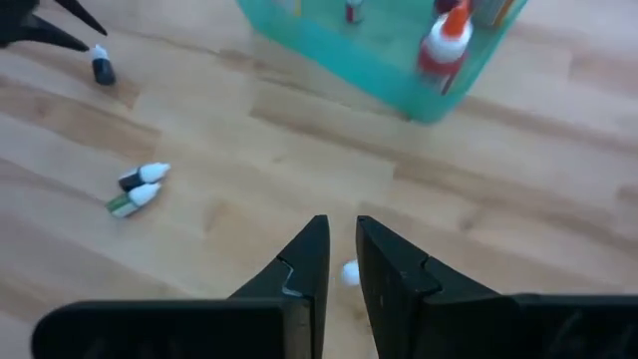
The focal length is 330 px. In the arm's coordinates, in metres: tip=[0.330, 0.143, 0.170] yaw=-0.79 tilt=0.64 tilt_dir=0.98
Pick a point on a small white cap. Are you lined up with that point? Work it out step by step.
Small white cap: at (350, 271)
Going straight down, the gripper lands at: (361, 255)
Offset right in the picture ≈ -0.008 m
Offset up in the picture ≈ -0.014 m
Picture right, in the arm's axes = (cos(yaw), sin(yaw)) = (cos(-0.79), sin(-0.79)) = (0.704, -0.710)
Picture up, in the arm's axes = (-sin(yaw), cos(yaw)) = (0.710, 0.704)
Move = offset right × picture right + offset up × picture up = -0.008 × (0.704, -0.710) + (-0.014) × (0.710, 0.704) = (-0.016, -0.004) m
Goal = tip + move = (0.330, 0.143) + (-0.016, -0.004) = (0.314, 0.139) m
Distance to move = √((-0.016)² + (-0.004)²) = 0.016 m
Lined up (within 0.02 m)? 0.016 < 0.02, so yes
